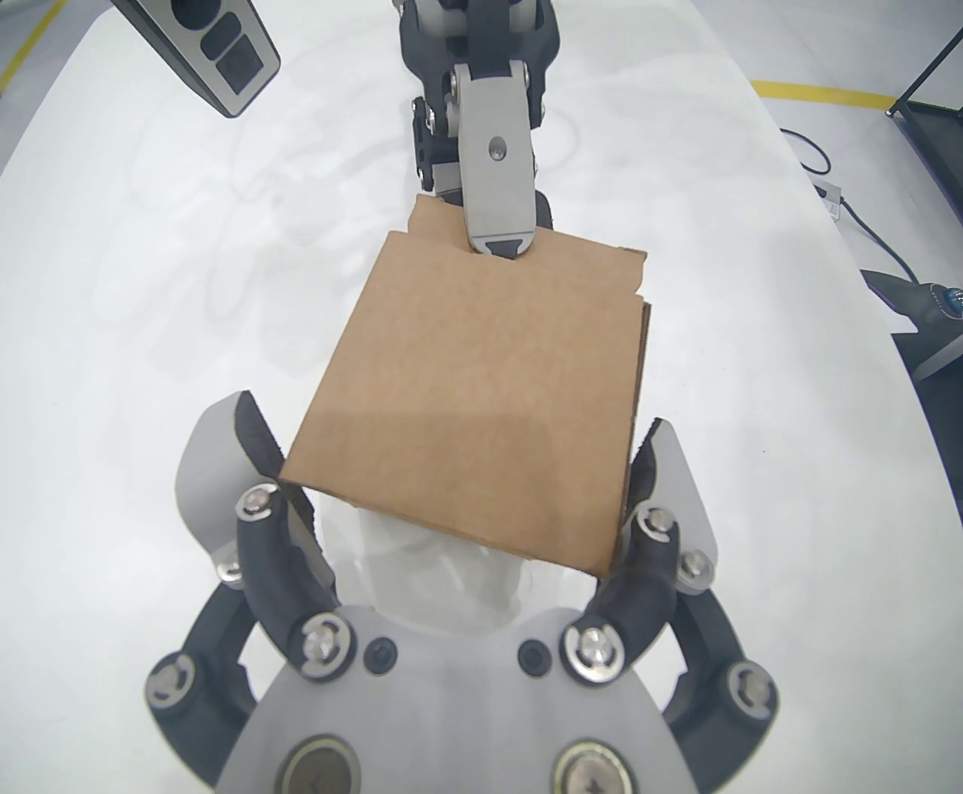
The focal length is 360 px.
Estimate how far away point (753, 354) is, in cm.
19.4
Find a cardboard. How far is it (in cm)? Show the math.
Location: (476, 401)
Endpoints: (339, 341), (634, 419)
Span in the image = sqrt((634 - 339)**2 + (419 - 341)**2) = 305 px
Actual span ~ 8.4 cm
Distance = focal length * actual span / span in the image = 360 * 8.4 / 305 = 9.9 cm
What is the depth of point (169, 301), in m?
0.191
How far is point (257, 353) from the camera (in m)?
0.183
